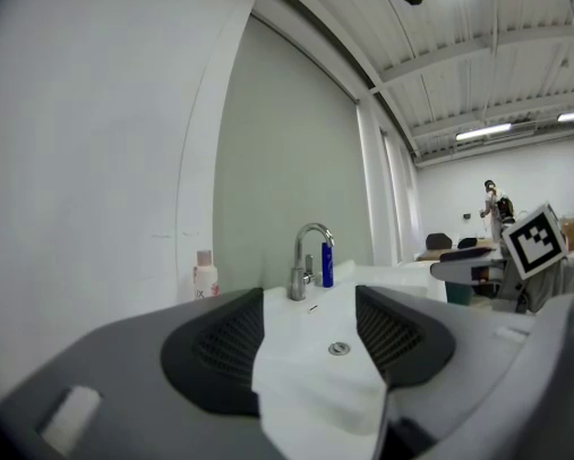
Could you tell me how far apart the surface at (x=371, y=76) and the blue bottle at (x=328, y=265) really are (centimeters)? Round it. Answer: 207 cm
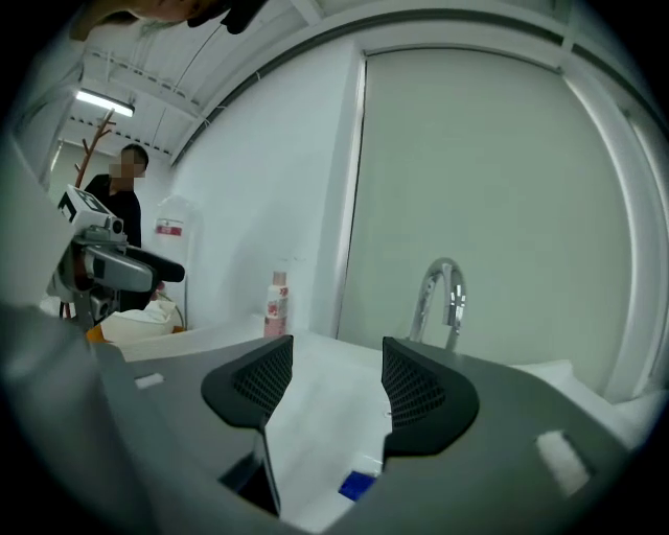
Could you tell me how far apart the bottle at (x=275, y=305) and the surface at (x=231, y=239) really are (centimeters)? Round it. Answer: 47 cm
